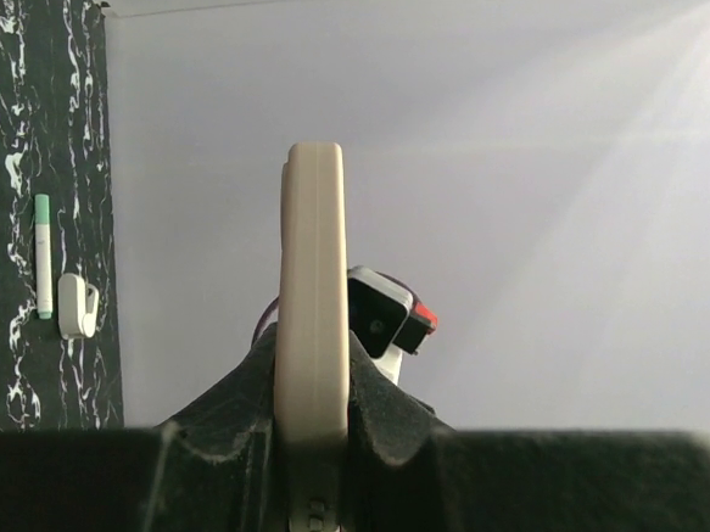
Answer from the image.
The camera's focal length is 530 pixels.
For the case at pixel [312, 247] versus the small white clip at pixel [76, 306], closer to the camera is the case.
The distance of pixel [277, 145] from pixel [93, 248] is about 29.9 cm.
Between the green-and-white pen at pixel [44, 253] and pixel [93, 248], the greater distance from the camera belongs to pixel [93, 248].
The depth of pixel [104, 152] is 68.5 cm.
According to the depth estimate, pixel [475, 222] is 78.3 cm from the camera.
